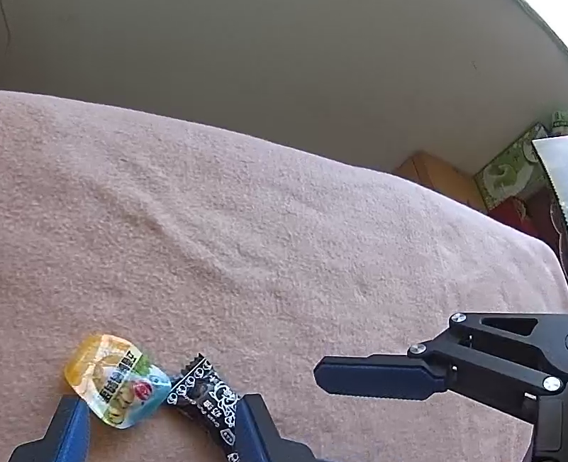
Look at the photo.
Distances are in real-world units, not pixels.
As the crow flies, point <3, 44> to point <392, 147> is 78.1 cm.
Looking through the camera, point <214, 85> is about 72.4 cm away.
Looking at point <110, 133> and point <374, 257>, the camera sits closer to point <110, 133>.
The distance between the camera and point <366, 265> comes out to 28.8 cm.
